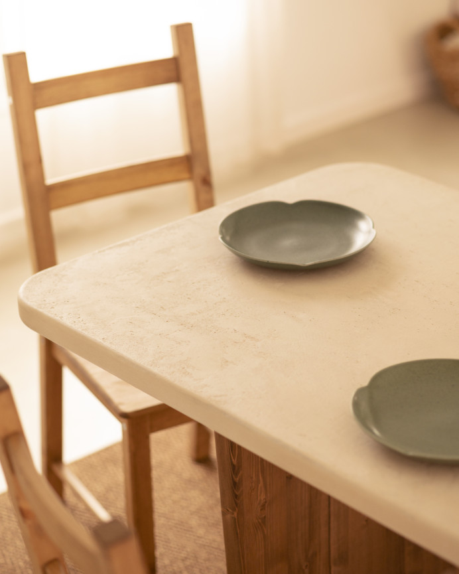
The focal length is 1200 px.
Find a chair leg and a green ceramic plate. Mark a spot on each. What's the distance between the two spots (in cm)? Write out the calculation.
Chair leg: pixel (50, 413), depth ≈ 264.7 cm
Green ceramic plate: pixel (297, 233), depth ≈ 228.1 cm
Offset across the image ≈ 64.8 cm
Depth offset = 264.7 - 228.1 = 36.6 cm
Total distance = √(offset across the image² + depth offset²) = √(64.8² + 36.6²) = 74.4 cm
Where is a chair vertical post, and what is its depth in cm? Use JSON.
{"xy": [193, 114], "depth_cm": 265.5}
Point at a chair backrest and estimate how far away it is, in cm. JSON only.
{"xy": [111, 177], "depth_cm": 264.1}
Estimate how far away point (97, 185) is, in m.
2.629
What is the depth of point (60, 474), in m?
2.666
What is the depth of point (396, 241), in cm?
222.4
